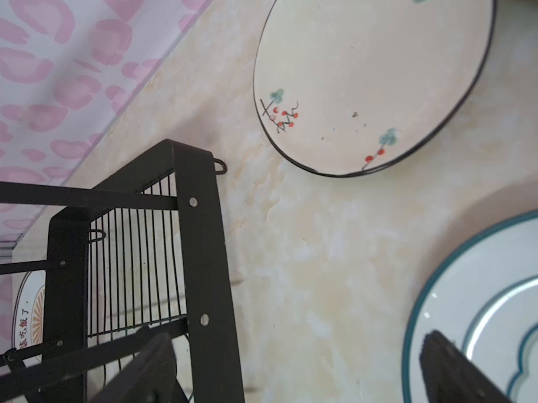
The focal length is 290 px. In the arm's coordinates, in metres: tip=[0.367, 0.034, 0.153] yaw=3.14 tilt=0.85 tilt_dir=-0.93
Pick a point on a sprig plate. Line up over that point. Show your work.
Sprig plate: at (372, 53)
Going straight down, the gripper lands at: (404, 288)
Error right in the image ≈ -0.011 m
Error up in the image ≈ 0.176 m
Image right, in the arm's axes = (cos(yaw), sin(yaw)) = (cos(3.14), sin(3.14)) = (-1.000, 0.002)
Image up, in the arm's axes = (-sin(yaw), cos(yaw)) = (-0.002, -1.000)
Move = error right × image right + error up × image up = -0.011 × (-1.000, 0.002) + 0.176 × (-0.002, -1.000) = (0.011, -0.176) m
New position = tip + move = (0.367, 0.034) + (0.011, -0.176) = (0.378, -0.142) m
Length of the move = √(0.011² + (-0.176)²) = 0.176 m
Lined up to begin with (within 0.02 m)? 0.176 ≥ 0.02, so no
